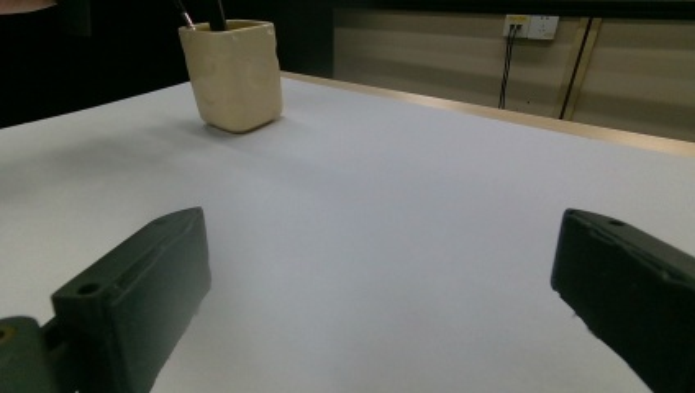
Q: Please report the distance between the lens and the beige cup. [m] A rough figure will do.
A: roughly 0.36 meters
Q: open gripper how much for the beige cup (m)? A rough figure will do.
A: roughly 0.10 meters
